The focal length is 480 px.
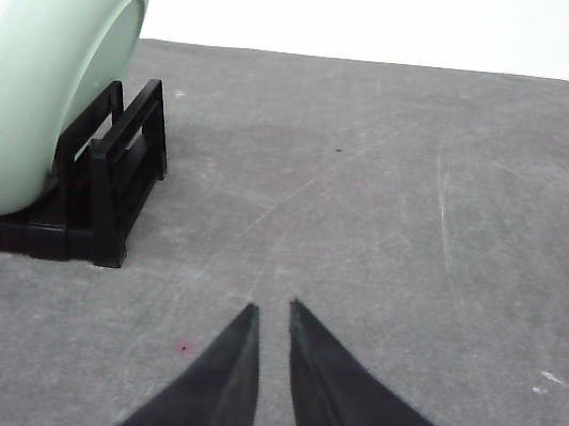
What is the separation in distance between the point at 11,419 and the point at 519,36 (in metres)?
0.714

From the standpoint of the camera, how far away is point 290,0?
0.647 meters

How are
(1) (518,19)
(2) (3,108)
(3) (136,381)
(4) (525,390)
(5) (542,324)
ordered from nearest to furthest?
(2) (3,108)
(3) (136,381)
(4) (525,390)
(5) (542,324)
(1) (518,19)

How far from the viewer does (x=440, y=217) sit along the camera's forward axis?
375mm

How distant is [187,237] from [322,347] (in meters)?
0.238

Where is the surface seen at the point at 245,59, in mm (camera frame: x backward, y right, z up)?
(-640, -53, 205)

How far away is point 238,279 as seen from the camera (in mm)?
297

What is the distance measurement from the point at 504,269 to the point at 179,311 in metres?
0.215

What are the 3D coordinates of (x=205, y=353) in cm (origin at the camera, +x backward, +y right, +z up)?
(-9.6, -1.6, -2.8)

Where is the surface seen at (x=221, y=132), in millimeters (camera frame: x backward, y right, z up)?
(-457, -60, 76)

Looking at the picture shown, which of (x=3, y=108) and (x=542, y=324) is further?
(x=542, y=324)

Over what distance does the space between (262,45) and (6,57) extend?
0.519 m

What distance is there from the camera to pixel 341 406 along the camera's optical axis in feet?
0.256

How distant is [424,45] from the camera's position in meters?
0.675

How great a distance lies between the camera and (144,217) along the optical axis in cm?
33.9

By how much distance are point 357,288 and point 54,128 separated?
19.2 centimetres

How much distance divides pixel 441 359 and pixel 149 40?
58.3 cm

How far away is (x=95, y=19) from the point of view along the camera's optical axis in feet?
0.740

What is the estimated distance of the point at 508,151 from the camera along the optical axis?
48.5 centimetres

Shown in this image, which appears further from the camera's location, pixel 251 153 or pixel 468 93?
pixel 468 93

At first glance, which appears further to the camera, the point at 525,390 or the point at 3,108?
the point at 525,390

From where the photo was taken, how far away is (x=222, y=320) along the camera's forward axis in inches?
10.59

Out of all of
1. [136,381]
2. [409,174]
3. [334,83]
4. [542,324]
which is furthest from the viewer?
[334,83]
